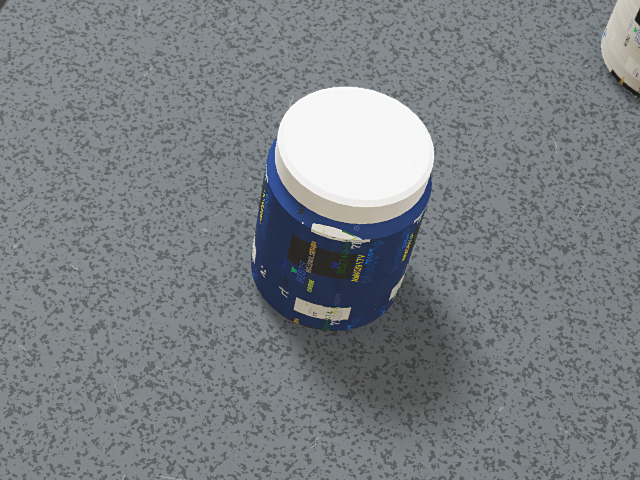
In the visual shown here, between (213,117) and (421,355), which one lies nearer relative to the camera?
(421,355)

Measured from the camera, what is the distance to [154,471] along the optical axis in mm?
540

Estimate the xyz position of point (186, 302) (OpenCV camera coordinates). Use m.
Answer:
(-0.060, 0.028, 0.592)

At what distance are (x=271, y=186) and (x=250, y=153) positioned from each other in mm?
110

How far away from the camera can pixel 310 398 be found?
571 millimetres

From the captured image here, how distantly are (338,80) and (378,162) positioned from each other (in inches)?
6.51

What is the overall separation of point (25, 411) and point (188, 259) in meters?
0.106

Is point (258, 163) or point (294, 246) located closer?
point (294, 246)

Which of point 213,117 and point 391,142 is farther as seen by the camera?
point 213,117

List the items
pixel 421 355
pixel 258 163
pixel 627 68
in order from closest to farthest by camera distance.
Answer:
pixel 421 355
pixel 258 163
pixel 627 68

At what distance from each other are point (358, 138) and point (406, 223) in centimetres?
4.0

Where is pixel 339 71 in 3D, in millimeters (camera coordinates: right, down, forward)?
(10, -89, 692)

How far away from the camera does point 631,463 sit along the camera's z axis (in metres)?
0.573

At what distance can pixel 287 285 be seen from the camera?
569mm

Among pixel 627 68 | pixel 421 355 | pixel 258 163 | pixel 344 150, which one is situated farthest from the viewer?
pixel 627 68

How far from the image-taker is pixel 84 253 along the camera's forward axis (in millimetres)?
600

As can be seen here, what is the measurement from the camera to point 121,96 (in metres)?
0.661

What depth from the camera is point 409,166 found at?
53.3 cm

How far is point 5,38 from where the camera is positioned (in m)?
0.673

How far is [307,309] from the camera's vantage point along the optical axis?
0.575m

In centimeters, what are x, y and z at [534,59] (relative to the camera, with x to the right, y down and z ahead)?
(11.8, -9.9, 71.9)

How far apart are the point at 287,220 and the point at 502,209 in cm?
15.2

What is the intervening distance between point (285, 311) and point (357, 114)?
9.7 centimetres
